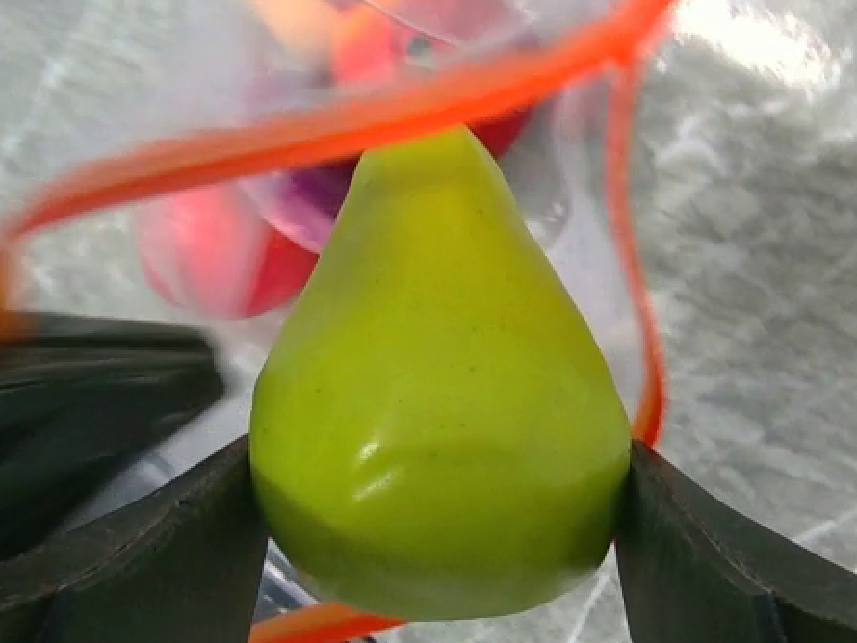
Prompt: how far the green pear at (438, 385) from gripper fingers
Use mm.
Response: Approximately 39 millimeters

